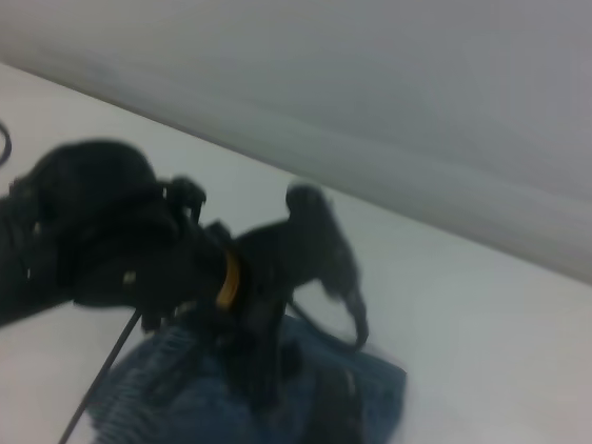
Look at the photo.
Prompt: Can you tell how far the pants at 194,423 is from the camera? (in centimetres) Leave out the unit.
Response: 62.0

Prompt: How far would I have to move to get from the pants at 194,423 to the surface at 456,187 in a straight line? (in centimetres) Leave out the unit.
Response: 40.7

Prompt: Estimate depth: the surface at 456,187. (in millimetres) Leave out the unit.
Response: 775

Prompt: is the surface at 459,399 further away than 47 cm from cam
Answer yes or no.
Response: yes

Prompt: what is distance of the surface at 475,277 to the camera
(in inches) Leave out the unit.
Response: 27.5

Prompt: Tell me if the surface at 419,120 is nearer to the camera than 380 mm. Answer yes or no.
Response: no

